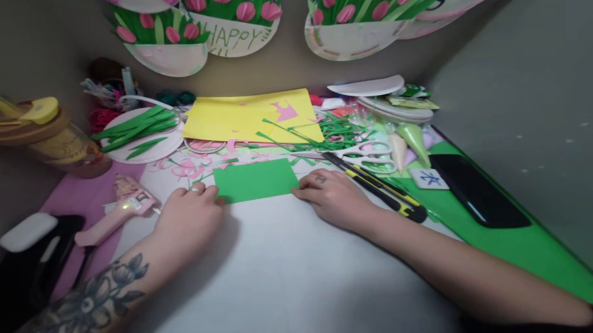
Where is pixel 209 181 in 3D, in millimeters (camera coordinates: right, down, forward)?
(-156, 38, 356)

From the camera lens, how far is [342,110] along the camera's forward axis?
51.8 centimetres

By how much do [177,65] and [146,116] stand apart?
0.161 metres

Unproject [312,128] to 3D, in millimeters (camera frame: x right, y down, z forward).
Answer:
(33, -113, 468)

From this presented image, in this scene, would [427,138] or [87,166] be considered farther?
[427,138]

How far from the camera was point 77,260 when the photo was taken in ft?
0.795

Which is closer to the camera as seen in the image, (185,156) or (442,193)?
(185,156)

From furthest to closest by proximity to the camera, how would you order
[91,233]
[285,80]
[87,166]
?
[285,80] > [87,166] > [91,233]

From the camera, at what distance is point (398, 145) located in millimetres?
475

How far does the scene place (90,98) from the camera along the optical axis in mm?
346

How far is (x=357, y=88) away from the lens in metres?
0.518

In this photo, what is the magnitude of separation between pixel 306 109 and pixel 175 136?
315 mm

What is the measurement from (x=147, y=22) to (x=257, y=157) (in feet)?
1.259

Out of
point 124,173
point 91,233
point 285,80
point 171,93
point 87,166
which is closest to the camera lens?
point 91,233

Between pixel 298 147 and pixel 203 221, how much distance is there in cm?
27.2

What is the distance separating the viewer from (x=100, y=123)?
0.345m

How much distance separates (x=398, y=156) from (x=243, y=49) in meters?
0.418

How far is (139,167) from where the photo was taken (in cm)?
34.0

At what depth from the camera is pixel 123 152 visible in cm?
34.1

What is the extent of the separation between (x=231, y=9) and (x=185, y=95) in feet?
0.867

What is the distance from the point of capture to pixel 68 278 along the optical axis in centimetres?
23.5

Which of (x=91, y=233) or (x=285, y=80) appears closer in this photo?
(x=91, y=233)

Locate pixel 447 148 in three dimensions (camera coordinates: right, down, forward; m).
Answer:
(0.305, -0.058, 0.522)
